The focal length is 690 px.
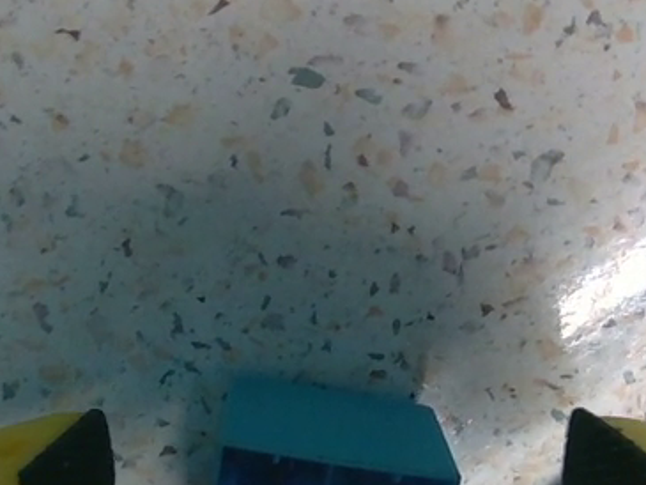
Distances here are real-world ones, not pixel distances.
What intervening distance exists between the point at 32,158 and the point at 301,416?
5.4 cm

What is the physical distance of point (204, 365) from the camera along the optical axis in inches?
4.33

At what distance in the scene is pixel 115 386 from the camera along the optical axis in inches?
4.35

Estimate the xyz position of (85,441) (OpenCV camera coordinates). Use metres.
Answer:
(-0.030, 0.025, 0.088)

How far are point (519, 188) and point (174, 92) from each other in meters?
0.054

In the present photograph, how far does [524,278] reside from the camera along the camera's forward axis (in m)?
0.109

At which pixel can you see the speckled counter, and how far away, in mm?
(296,39), 98 mm

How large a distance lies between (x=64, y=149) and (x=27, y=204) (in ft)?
0.033

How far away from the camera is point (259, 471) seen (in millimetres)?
98

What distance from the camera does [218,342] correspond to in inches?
4.30

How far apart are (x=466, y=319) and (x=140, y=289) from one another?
51 millimetres

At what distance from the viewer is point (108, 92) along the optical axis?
0.099 m

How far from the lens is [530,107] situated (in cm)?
10.2

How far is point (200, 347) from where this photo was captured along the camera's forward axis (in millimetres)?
109

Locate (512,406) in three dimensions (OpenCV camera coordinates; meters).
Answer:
(0.031, 0.027, 0.114)
